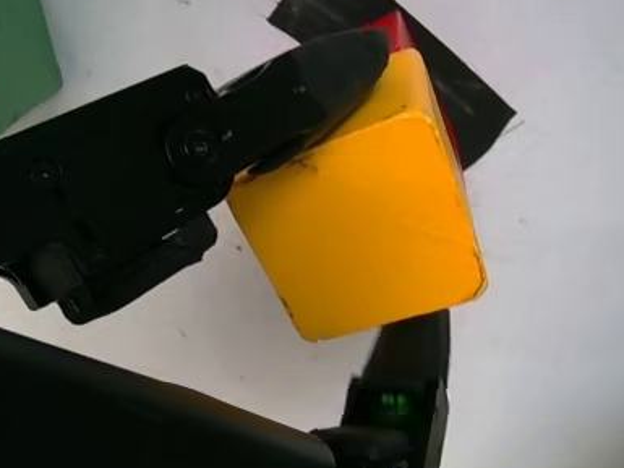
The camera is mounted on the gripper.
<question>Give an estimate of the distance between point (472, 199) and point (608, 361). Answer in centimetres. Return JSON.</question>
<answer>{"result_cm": 10.5}</answer>
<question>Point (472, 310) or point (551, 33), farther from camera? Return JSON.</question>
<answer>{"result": "point (472, 310)"}</answer>
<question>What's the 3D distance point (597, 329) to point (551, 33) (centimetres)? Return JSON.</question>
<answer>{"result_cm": 13.0}</answer>
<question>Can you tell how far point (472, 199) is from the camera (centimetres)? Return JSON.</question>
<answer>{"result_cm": 25.2}</answer>
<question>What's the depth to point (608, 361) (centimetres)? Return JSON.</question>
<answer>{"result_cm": 28.6}</answer>
